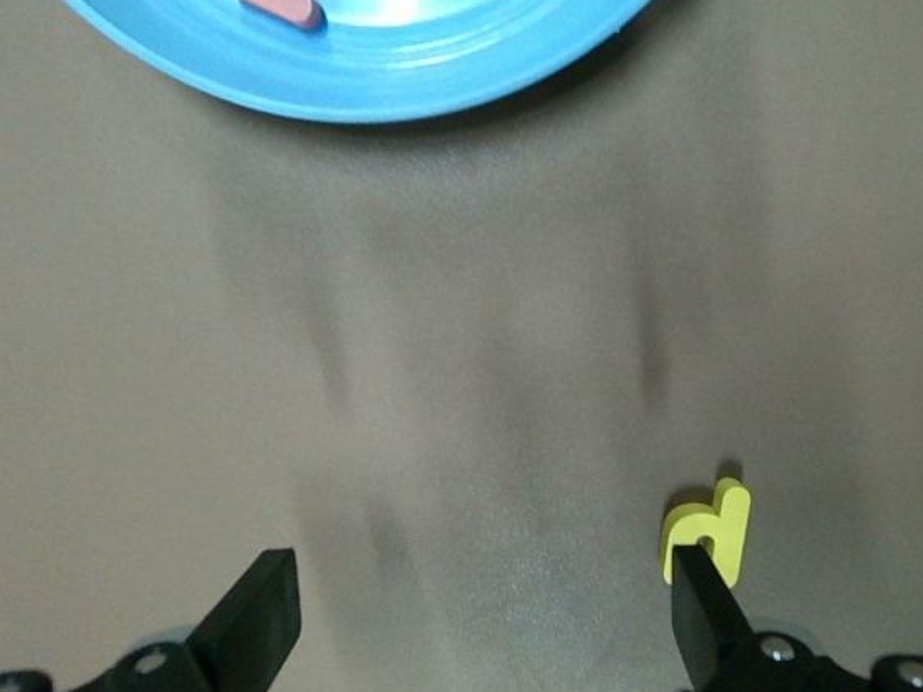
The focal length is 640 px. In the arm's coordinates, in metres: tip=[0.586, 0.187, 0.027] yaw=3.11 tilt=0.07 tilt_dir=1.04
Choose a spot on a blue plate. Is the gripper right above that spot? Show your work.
Blue plate: at (494, 51)
Where the gripper would land: (495, 498)
Offset right in the picture ≈ 0.003 m
Offset up in the picture ≈ 0.127 m
Picture right, in the arm's axes = (cos(yaw), sin(yaw)) = (cos(3.11), sin(3.11)) = (-1.000, 0.032)
Picture up, in the arm's axes = (-sin(yaw), cos(yaw)) = (-0.032, -1.000)
Move = offset right × picture right + offset up × picture up = 0.003 × (-1.000, 0.032) + 0.127 × (-0.032, -1.000) = (-0.007, -0.127) m
Goal = tip + move = (0.586, 0.187) + (-0.007, -0.127) = (0.579, 0.060) m
Length of the move = √((-0.007)² + (-0.127)²) = 0.127 m
Lined up (within 0.02 m)? 0.127 ≥ 0.02, so no
